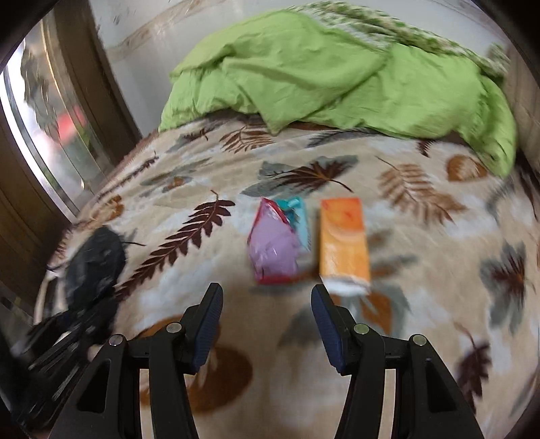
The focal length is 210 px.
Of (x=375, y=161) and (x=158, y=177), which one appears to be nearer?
(x=375, y=161)

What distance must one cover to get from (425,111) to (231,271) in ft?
1.600

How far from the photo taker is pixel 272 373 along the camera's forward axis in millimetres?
145

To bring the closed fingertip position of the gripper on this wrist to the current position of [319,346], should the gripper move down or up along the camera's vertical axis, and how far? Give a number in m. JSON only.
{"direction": "down", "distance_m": 0.061}

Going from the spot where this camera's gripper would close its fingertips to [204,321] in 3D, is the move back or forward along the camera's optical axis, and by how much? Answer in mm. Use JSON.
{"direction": "back", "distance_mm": 44}

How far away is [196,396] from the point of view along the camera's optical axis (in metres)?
0.134

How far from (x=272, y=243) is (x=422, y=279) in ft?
0.526

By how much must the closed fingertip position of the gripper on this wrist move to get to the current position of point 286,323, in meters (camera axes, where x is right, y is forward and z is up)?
(0.017, 0.046, -0.045)

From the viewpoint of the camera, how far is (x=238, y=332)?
17.5 cm

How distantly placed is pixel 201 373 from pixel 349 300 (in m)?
0.153

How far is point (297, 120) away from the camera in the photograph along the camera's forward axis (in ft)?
1.395

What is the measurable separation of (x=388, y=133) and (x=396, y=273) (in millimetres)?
335

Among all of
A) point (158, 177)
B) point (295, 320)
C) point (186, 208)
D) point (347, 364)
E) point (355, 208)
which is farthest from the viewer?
point (158, 177)

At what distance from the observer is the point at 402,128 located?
330 millimetres

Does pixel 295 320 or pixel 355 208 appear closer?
pixel 295 320

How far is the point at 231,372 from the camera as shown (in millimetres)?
150

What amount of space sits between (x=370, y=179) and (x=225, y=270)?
240 mm

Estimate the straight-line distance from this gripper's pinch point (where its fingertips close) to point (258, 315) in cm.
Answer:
6.9

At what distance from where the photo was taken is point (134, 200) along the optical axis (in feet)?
1.173

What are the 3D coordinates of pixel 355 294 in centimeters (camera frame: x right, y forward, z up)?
(8.4, 17.9, -5.8)

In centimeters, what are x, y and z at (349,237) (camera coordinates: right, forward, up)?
(8.1, 19.2, -0.4)

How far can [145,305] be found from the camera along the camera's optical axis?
0.203 meters

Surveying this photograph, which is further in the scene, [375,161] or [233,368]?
[375,161]

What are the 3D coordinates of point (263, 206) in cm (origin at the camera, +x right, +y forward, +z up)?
(-0.3, 21.7, 2.8)

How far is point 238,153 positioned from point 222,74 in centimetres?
22.5

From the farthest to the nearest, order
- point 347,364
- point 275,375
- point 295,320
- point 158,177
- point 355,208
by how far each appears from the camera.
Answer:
1. point 158,177
2. point 355,208
3. point 295,320
4. point 275,375
5. point 347,364

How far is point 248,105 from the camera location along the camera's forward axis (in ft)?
1.276
